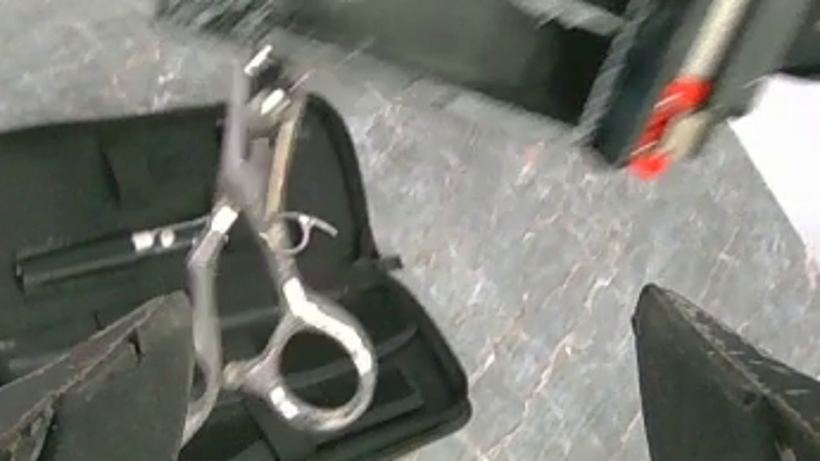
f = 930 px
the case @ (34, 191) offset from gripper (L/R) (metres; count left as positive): 0.18
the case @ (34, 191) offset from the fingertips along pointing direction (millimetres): 200
